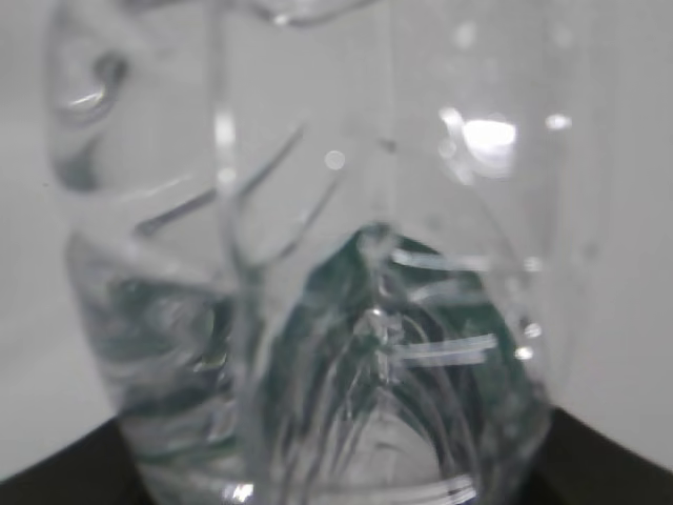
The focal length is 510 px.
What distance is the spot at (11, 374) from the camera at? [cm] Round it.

~21 cm.

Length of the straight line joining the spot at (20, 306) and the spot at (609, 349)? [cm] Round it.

~33 cm.

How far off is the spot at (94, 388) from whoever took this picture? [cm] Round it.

~26 cm.

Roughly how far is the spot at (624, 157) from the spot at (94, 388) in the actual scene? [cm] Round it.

~35 cm.

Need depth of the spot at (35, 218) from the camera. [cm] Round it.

~22 cm.

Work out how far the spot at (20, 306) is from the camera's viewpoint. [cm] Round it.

~22 cm.

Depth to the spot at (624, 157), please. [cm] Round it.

~35 cm.

